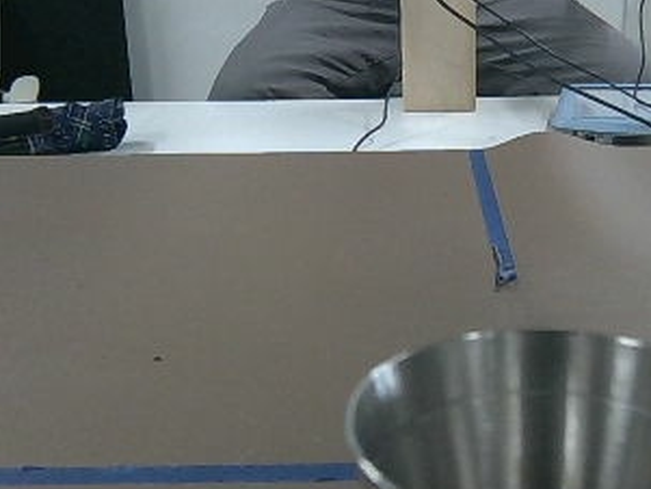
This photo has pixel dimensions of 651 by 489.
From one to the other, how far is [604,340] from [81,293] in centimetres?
37.7

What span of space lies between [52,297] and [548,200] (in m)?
0.28

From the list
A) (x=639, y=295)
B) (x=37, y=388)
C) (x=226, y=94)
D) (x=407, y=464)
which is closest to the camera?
(x=407, y=464)

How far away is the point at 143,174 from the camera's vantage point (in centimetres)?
66.9

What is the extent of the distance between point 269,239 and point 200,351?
5.26 inches

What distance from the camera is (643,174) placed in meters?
0.62

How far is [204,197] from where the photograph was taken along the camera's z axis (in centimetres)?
61.1

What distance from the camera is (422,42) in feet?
4.14

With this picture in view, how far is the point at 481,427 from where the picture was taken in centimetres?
13.8

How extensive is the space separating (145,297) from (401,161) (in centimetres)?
25.4

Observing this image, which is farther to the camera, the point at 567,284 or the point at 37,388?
the point at 567,284

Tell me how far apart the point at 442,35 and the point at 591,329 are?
35.32 inches

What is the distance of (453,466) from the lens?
13.8 cm

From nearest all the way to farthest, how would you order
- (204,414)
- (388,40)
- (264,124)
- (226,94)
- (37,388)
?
(204,414)
(37,388)
(264,124)
(226,94)
(388,40)

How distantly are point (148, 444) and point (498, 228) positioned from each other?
254 millimetres

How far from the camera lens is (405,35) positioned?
126.4cm

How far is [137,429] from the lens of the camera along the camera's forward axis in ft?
1.17

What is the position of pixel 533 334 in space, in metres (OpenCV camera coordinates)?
(0.028, 0.012, 0.135)

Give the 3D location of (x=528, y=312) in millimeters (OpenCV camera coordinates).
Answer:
(88, 30, 429)

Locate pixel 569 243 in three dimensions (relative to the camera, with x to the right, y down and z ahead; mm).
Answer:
(125, -1, 508)

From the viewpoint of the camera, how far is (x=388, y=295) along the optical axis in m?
0.46

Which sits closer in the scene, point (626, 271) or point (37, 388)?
point (37, 388)

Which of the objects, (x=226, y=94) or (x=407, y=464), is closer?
(x=407, y=464)
